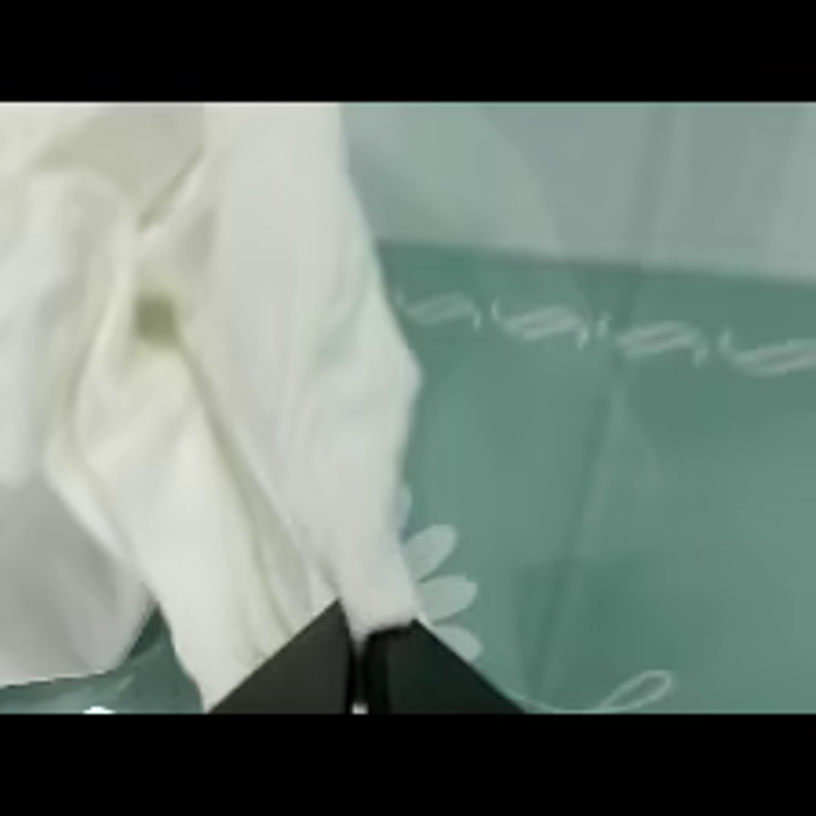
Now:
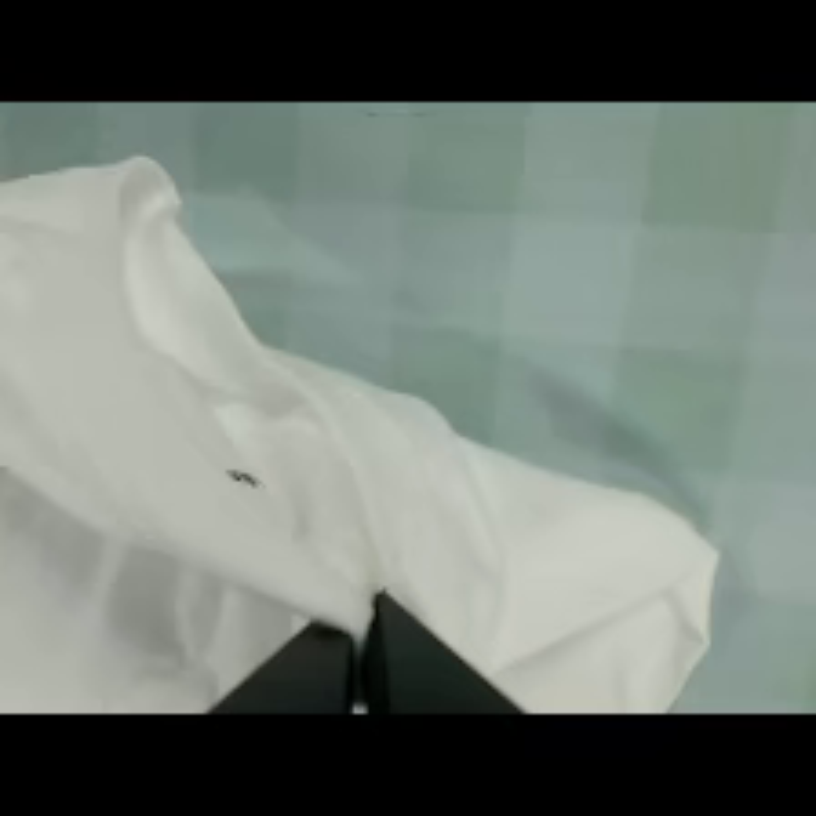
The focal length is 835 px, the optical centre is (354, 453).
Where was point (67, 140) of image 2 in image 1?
out of view
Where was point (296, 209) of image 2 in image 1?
out of view
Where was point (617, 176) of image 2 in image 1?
out of view
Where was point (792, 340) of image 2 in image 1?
out of view
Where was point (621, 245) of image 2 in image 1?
out of view
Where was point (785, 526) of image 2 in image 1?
out of view
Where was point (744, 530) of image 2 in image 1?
out of view
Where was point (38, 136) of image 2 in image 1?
out of view
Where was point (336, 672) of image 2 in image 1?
on the gripper
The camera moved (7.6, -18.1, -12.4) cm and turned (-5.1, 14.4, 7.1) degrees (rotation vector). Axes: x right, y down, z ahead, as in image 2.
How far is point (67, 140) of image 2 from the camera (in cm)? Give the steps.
Match in image 1: out of view, so can't triangulate
Estimated depth ≈ 32.3 cm
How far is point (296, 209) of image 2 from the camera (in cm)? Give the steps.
Match in image 1: out of view, so can't triangulate
Estimated depth ≈ 31.0 cm
